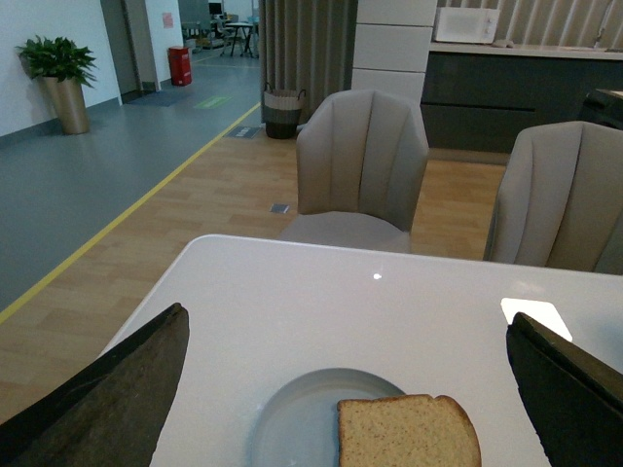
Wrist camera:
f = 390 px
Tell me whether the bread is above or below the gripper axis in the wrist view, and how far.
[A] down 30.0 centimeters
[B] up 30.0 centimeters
[A]
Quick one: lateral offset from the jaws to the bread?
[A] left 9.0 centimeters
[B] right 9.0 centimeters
[B]
